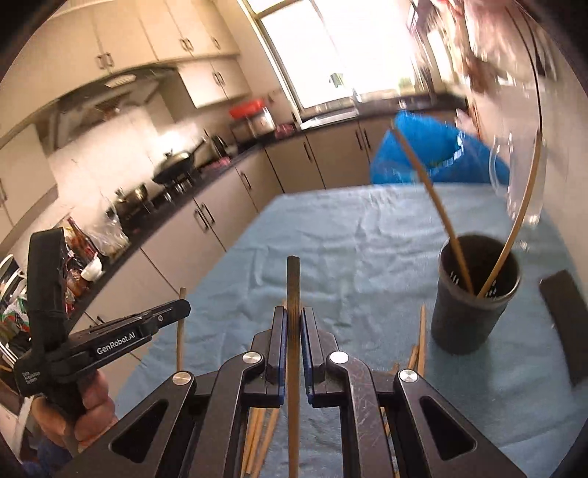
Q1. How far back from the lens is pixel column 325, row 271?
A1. ~13.7 inches

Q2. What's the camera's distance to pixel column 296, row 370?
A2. ~4.1 inches

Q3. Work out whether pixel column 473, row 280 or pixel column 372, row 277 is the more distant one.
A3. pixel column 372, row 277

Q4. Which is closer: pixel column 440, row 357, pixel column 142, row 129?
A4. pixel column 440, row 357

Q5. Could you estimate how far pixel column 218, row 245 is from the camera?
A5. ~48.8 inches

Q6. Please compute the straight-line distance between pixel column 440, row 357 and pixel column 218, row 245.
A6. ~47.7 inches

